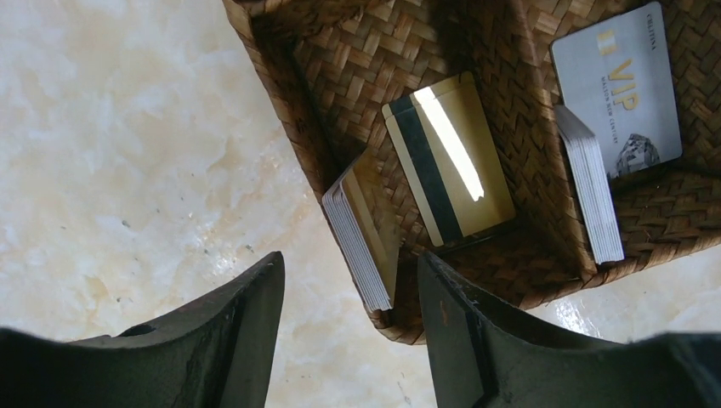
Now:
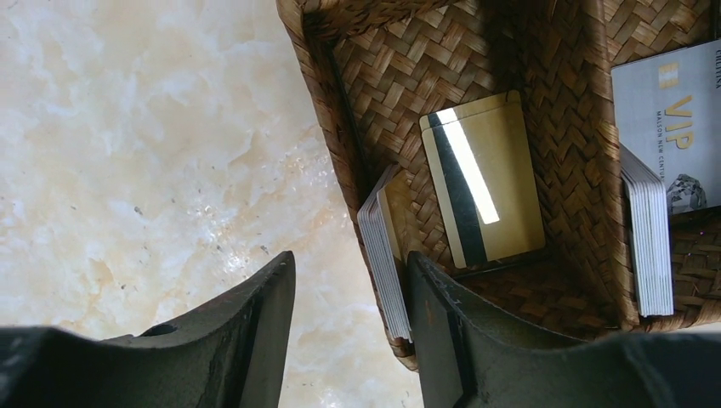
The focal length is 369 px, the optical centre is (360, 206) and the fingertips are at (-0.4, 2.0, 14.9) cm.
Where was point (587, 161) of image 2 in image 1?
[532, 126]
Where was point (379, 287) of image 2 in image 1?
[350, 261]
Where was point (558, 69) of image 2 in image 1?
[495, 45]
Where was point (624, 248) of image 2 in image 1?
[572, 202]
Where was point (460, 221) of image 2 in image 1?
[432, 201]
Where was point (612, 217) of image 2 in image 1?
[557, 174]
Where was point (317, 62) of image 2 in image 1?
[275, 63]
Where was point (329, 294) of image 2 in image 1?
[316, 285]
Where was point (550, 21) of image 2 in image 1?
[483, 2]
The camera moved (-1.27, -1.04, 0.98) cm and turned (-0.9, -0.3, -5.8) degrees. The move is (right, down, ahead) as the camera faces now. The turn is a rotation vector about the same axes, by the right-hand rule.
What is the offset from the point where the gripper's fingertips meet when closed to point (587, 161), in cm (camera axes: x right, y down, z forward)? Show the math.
In image 1: (532, 126)
Lens distortion: small
Without the rotation = (532, 126) rotated by (0.9, 0.3, 5.8) degrees = (542, 138)
Parallax in x = 542 - 587 = -45 px
Pixels from centre = 542 - 360 = 182 px
Depth = (focal length · move right - pixels from centre · move ahead) / parallax = (369 · (-1.27) - 182 · 0.98) / (-45) = (-468.63 - 178.36) / (-45) = -646.99 / (-45) = 14.4 cm
Right of the camera = (x - centre x) · depth / focal length = (587 - 360) · 14.4 / 369 = 8.9 cm
Down from the camera = (y - centre y) · depth / focal length = (161 - 206) · 14.4 / 369 = -1.8 cm
From the fingertips = (right, down, depth) - fingertips = (8.9, -1.8, 14.4) - (-0.4, 2.0, 14.9) = (9.3, -3.8, -0.5) cm
Is that point where the fingertips would close? no
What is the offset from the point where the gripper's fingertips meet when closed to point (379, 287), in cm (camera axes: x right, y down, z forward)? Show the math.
In image 1: (350, 261)
Lens distortion: small
Without the rotation = (350, 261) rotated by (0.9, 0.3, 5.8) degrees = (347, 254)
Parallax in y = 254 - 287 = -33 px
Pixels from centre = 254 - 206 = 48 px
Depth = (focal length · move down - pixels from centre · move ahead) / parallax = (369 · (-1.04) - 48 · 0.98) / (-33) = (-383.76 - 47.04) / (-33) = -430.8 / (-33) = 13.1 cm
Right of the camera = (x - centre x) · depth / focal length = (379 - 360) · 13.1 / 369 = 0.7 cm
Down from the camera = (y - centre y) · depth / focal length = (287 - 206) · 13.1 / 369 = 2.9 cm
From the fingertips = (right, down, depth) - fingertips = (0.7, 2.9, 13.1) - (-0.4, 2.0, 14.9) = (1.1, 0.9, -1.8) cm
Is that point where the fingertips would close? yes
